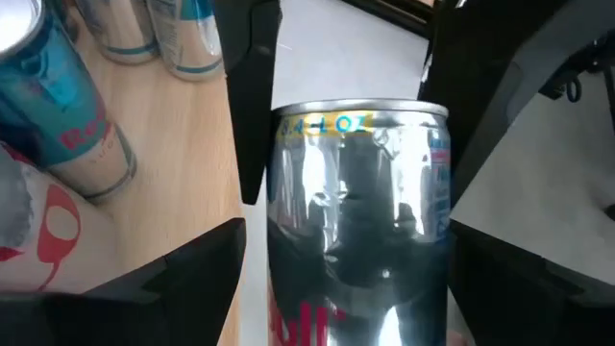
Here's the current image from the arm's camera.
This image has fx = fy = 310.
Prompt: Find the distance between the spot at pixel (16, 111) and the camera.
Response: Roughly 118 mm.

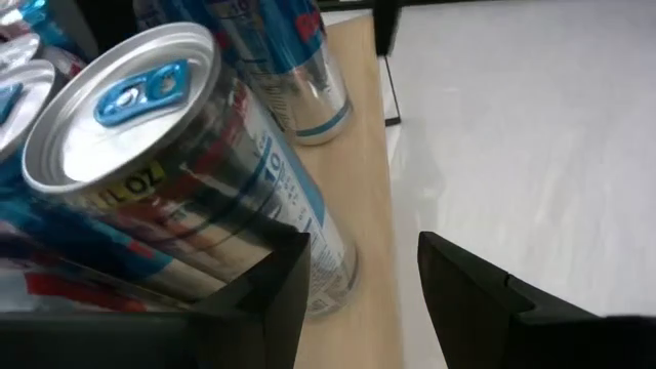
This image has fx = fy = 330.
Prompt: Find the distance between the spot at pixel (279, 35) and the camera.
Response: Roughly 166 mm.

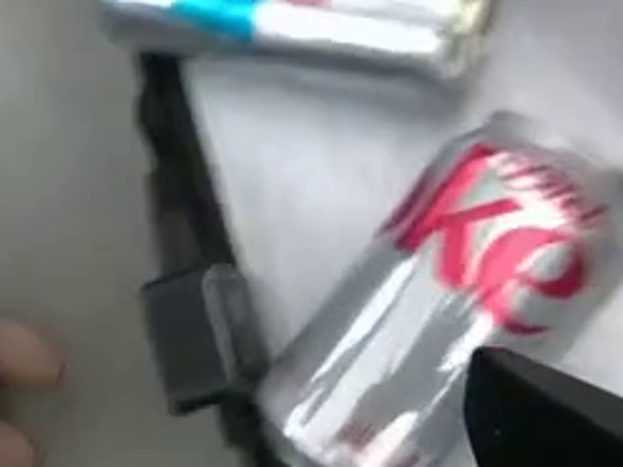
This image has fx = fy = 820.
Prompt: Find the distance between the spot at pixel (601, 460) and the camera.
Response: Roughly 92 mm.

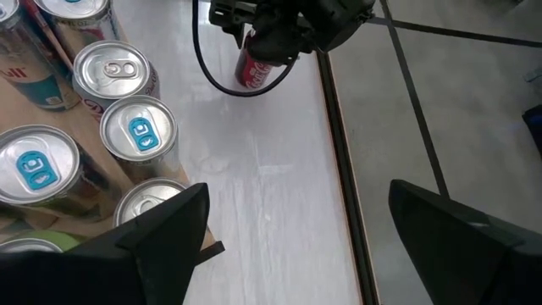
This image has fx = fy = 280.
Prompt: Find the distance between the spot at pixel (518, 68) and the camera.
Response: Roughly 2440 mm.

